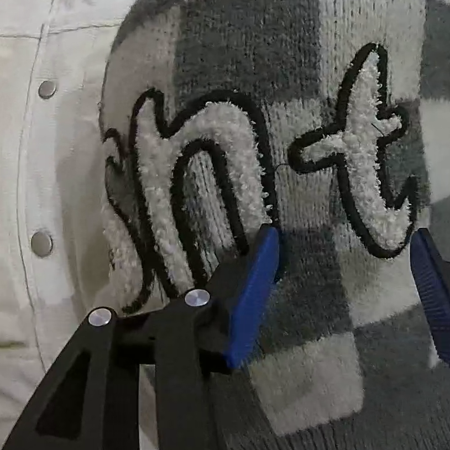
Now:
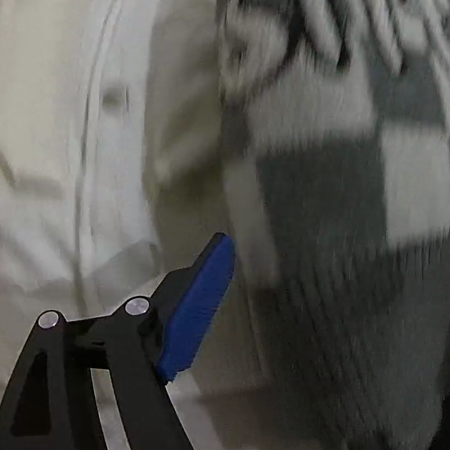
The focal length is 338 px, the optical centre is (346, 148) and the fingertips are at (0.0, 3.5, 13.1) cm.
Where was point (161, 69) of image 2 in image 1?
[76, 198]
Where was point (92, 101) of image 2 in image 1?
[23, 248]
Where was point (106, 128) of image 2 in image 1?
[42, 274]
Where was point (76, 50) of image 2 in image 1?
[0, 192]
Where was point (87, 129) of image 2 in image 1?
[27, 280]
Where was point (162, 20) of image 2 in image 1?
[70, 137]
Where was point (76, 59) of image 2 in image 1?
[0, 206]
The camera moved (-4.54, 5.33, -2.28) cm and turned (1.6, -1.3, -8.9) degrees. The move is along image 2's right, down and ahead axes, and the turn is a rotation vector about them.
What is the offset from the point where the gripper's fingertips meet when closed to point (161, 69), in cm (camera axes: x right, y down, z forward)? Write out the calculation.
Same point in image 1: (76, 198)
Lens distortion: too large to triangulate
Depth by eye ≈ 17.0 cm
Right of the camera ≈ -10.7 cm
Down from the camera ≈ -4.5 cm
From the fingertips = (right, down, depth) − fingertips = (-10.7, -4.5, 17.0) − (0.0, 3.5, 13.1) = (-10.7, -8.0, 3.9) cm
Would the fingertips close on that exact spot? no
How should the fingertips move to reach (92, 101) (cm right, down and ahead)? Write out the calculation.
Same point in image 1: (23, 248)
Lens distortion: too large to triangulate
Depth by eye ≈ 13.4 cm
Right of the camera ≈ -12.9 cm
Down from the camera ≈ -2.4 cm
From the fingertips = (right, down, depth) − fingertips = (-12.9, -2.4, 13.4) − (0.0, 3.5, 13.1) = (-12.9, -5.9, 0.3) cm
Would the fingertips close on that exact spot? no
